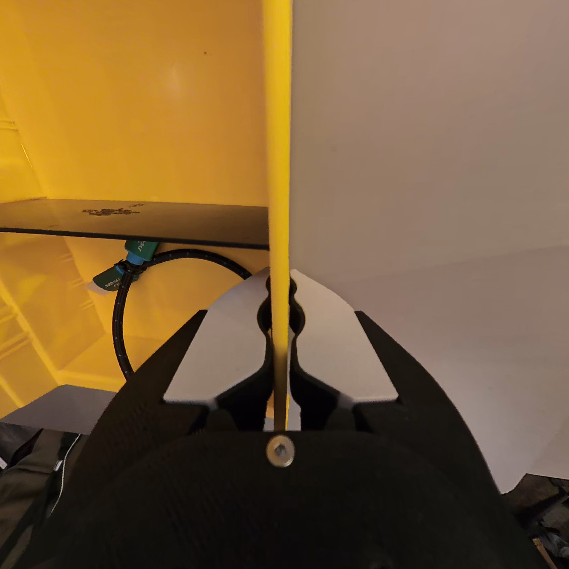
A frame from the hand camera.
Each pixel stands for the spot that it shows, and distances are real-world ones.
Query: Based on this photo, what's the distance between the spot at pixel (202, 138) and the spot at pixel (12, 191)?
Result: approximately 0.136 meters
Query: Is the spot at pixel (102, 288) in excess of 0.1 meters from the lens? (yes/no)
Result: yes
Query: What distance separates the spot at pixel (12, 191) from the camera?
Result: approximately 0.160 meters
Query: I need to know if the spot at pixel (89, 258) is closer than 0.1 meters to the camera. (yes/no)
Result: no
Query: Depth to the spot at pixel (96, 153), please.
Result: approximately 0.158 meters
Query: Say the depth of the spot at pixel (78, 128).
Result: approximately 0.152 meters
